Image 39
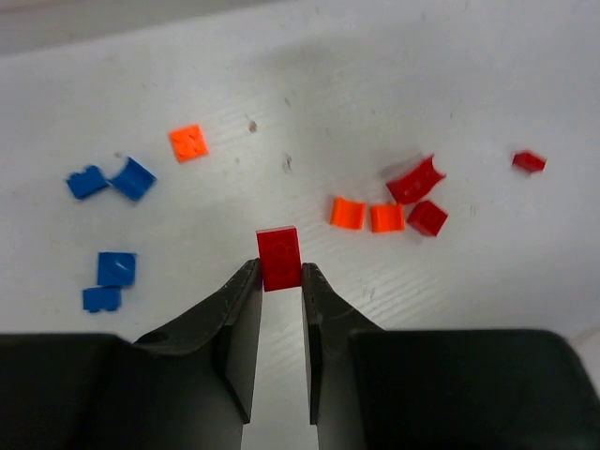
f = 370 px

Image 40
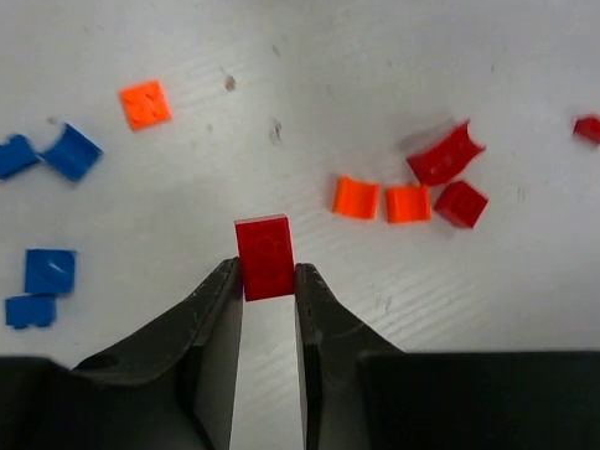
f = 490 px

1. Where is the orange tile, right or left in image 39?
Left
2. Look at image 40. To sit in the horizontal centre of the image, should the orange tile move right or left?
Right
